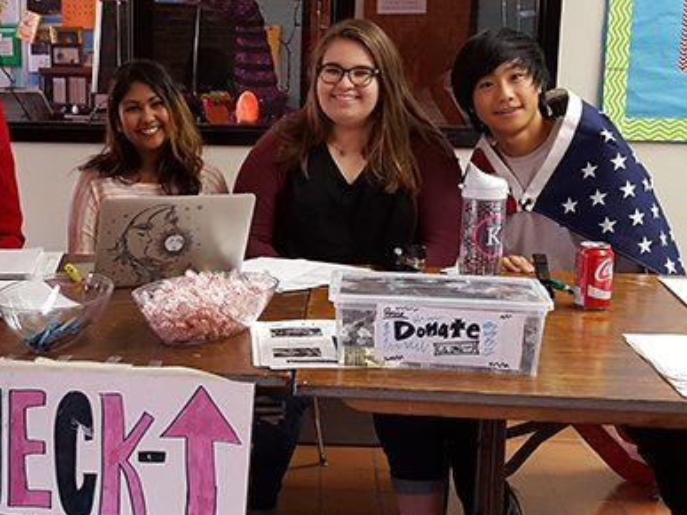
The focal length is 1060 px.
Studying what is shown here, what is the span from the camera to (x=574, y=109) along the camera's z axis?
2.33 meters

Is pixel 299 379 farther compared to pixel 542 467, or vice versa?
pixel 542 467

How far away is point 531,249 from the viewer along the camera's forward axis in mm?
2376

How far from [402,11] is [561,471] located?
1504 mm

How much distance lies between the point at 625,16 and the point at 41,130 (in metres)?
1.88

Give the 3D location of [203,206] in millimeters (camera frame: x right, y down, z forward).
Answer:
(-240, -86, 1798)

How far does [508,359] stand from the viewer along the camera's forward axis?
152 cm

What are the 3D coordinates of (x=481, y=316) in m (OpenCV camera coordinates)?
(0.19, 0.08, 1.51)

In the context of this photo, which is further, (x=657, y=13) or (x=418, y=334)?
(x=657, y=13)

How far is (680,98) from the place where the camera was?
10.9 feet

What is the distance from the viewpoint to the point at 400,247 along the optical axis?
2.34 m

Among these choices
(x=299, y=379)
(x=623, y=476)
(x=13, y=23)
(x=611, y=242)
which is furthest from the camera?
(x=13, y=23)

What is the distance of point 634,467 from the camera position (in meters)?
2.82

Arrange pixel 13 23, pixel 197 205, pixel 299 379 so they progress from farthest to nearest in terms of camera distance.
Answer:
pixel 13 23 → pixel 197 205 → pixel 299 379

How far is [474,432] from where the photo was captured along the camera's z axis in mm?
2237

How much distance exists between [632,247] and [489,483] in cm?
76

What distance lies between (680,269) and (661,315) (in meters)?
0.49

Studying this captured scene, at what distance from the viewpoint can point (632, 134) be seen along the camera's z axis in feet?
11.0

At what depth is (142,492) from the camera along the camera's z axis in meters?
1.50

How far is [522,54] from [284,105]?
1.36 meters

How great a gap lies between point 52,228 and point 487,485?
2117mm

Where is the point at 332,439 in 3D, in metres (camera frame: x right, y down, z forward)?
(-0.03, 0.52, 3.08)

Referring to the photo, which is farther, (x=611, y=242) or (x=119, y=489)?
(x=611, y=242)
